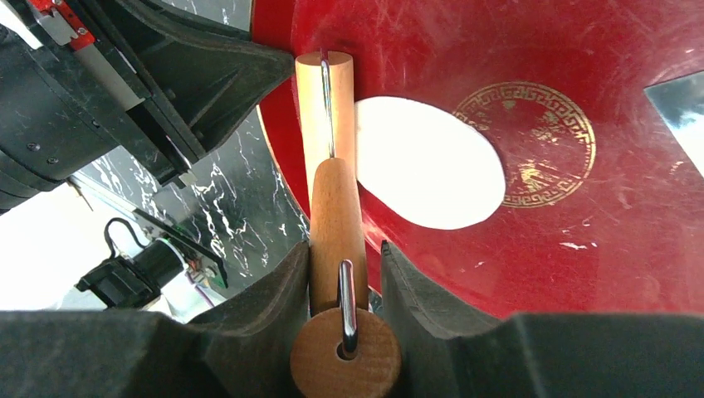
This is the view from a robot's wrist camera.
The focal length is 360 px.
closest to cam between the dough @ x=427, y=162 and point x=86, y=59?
That's point x=86, y=59.
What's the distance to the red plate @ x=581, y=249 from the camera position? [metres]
I'd estimate 0.191 m.
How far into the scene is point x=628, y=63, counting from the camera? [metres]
That's 0.135 m.
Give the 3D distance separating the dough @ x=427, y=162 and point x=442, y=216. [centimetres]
They're about 4.0 cm apart.
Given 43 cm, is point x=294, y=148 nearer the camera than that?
Yes
